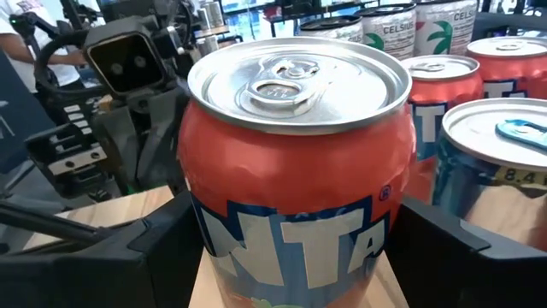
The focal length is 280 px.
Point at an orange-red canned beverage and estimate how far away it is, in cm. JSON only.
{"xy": [295, 171], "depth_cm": 5.9}
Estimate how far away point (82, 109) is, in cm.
139.1
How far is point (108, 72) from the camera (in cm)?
21.0
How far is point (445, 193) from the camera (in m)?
0.113
